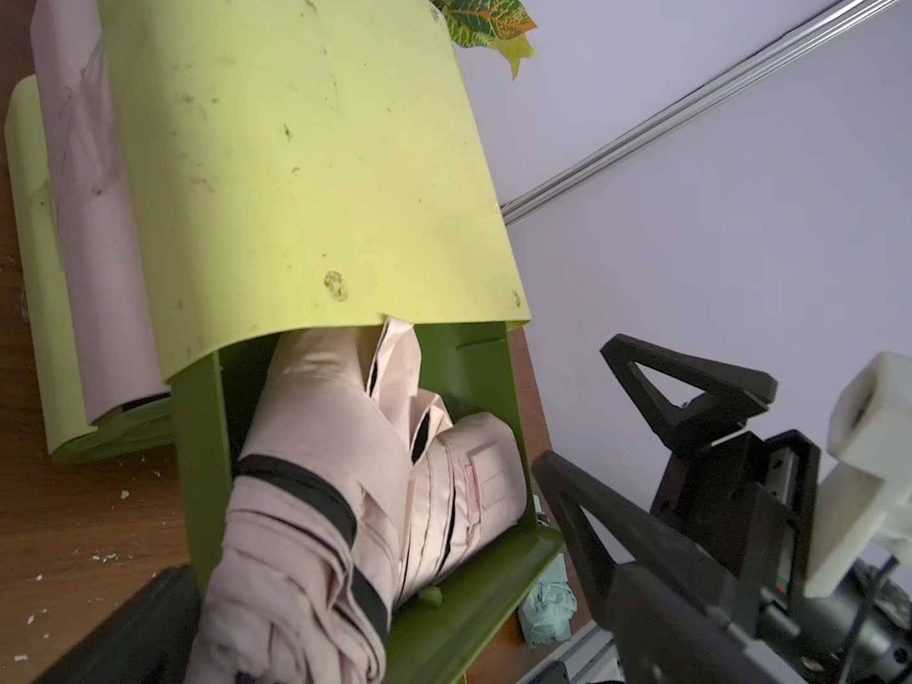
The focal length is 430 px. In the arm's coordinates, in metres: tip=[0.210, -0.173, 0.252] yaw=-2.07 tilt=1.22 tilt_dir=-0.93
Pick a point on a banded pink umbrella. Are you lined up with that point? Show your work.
Banded pink umbrella: pixel (311, 514)
Spot straight below the gripper: (339, 583)
Gap right in the picture ≈ -0.010 m
Gap up in the picture ≈ 0.014 m
Picture right, in the arm's axes = (cos(yaw), sin(yaw)) = (cos(-2.07), sin(-2.07)) = (-0.479, -0.878)
Picture up, in the arm's axes = (-sin(yaw), cos(yaw)) = (0.878, -0.479)
Move = gap right × picture right + gap up × picture up = -0.010 × (-0.479, -0.878) + 0.014 × (0.878, -0.479) = (0.017, 0.002) m
New position = tip + move = (0.210, -0.173) + (0.017, 0.002) = (0.227, -0.171) m
Length of the move = √(0.017² + 0.002²) = 0.017 m
Lined up (within 0.02 m)? 0.017 < 0.02, so yes
